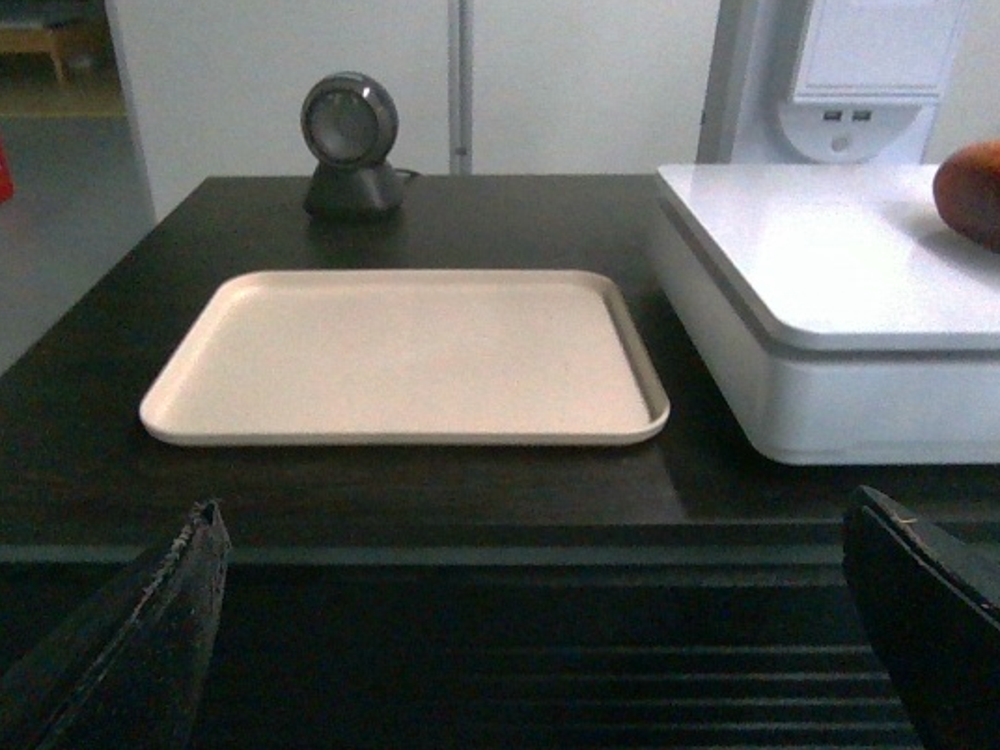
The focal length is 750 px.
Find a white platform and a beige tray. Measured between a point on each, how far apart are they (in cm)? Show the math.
White platform: pixel (821, 383), depth ≈ 35.0 cm
Beige tray: pixel (319, 355), depth ≈ 50.1 cm
Gap across the image ≈ 26.6 cm
Depth gap = 50.1 − 35.0 = 15.1 cm
Distance = √(gap across the image² + depth gap²) = √(26.6² + 15.1²) = 30.6 cm
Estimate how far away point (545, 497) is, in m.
0.38
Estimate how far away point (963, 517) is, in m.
0.35
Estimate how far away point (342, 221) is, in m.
0.73
